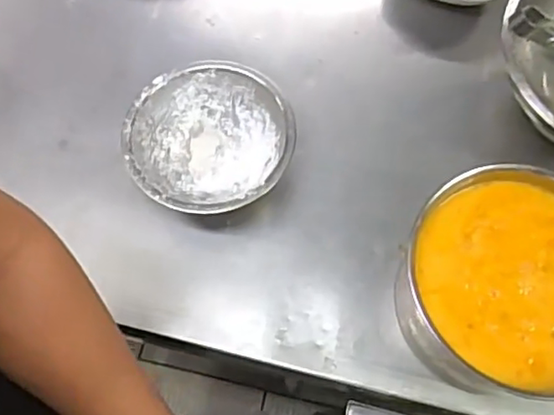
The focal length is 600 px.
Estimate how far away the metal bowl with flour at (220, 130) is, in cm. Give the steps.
Endpoints: (122, 139), (296, 139)
True span: about 18.7 cm
Span in the image = 296 - 122 = 174 px
Distance from the camera = focal length * true span / span in the image = 600 * 18.7 / 174 = 64.5 cm
